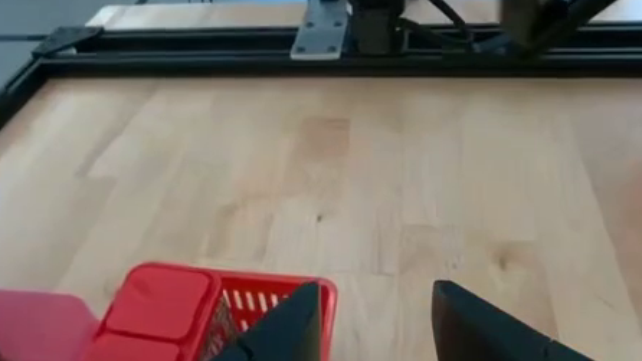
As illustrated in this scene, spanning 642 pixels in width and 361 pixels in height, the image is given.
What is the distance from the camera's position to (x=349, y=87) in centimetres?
46.8

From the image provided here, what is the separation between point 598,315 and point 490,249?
2.94 inches

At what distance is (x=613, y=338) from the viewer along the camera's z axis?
25.7 centimetres

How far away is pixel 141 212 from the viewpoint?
367 mm

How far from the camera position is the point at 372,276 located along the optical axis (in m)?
0.30

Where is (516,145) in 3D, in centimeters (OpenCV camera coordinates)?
(16.1, -2.8, 38.4)

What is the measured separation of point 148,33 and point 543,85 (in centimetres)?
42.8

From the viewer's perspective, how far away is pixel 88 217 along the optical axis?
36.9 centimetres

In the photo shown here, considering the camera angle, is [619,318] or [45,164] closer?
[619,318]

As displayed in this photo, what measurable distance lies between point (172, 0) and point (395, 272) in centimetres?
287.5

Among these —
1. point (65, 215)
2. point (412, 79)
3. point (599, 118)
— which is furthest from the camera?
point (412, 79)

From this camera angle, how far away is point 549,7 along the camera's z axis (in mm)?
214

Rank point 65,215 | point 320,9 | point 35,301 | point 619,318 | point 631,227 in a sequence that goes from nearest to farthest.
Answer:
point 35,301
point 619,318
point 631,227
point 65,215
point 320,9

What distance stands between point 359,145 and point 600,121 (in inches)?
8.21

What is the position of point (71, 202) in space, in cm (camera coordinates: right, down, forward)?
(-20.4, 1.8, 38.3)

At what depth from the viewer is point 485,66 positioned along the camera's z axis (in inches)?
17.97

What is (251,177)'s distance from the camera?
1.264ft

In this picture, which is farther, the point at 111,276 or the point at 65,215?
the point at 65,215

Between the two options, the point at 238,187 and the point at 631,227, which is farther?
the point at 238,187

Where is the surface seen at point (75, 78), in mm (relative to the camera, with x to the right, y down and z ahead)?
(-272, -113, 529)

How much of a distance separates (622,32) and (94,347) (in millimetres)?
523

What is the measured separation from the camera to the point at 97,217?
0.37m

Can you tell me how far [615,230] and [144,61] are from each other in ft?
1.52
